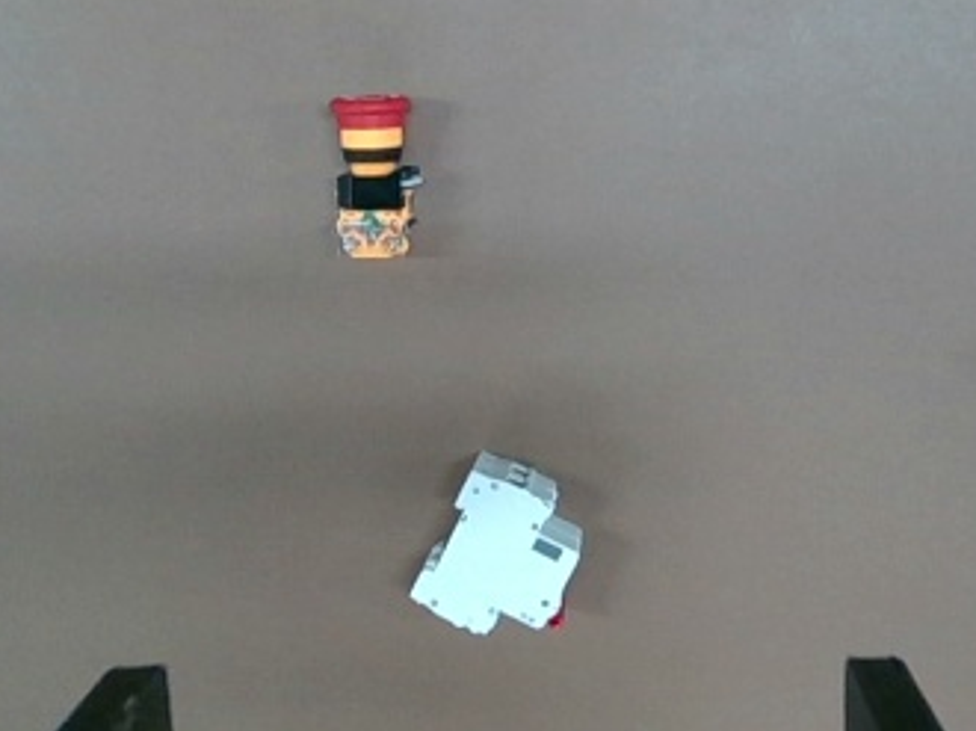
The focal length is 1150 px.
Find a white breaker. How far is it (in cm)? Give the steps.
Position in the image: (498, 551)
Endpoints: (471, 631), (546, 476)
Apparent size = sqrt((546 - 471)**2 + (631 - 476)**2) = 172 px
True size ~ 8.4 cm
Depth = focal length * true size / apparent size = 1150 * 8.4 / 172 = 56.2 cm
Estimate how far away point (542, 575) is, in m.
0.559
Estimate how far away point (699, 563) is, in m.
0.590
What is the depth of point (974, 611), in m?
0.585
